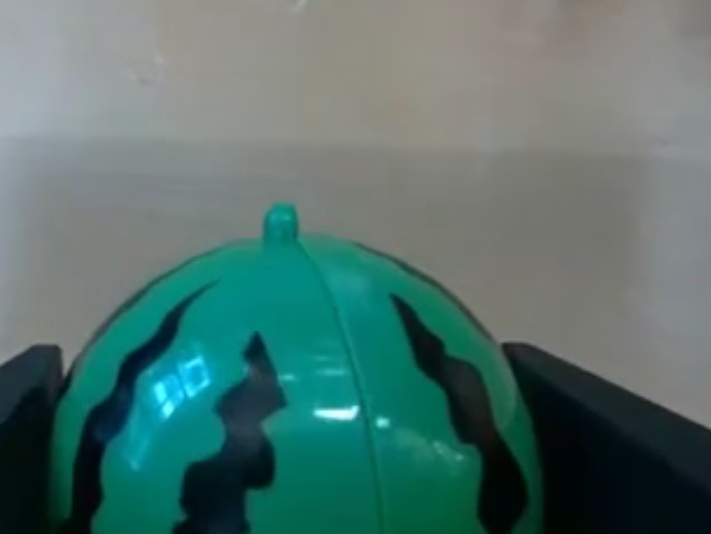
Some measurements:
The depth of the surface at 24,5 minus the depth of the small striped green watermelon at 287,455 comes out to 38 mm.
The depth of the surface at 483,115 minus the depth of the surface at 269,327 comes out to 45 mm.
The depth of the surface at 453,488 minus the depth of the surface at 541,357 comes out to -31 mm.
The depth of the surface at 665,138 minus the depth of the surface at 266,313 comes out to 48 mm.
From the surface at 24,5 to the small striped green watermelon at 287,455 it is 83 mm.
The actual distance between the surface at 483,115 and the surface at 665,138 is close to 28 mm.
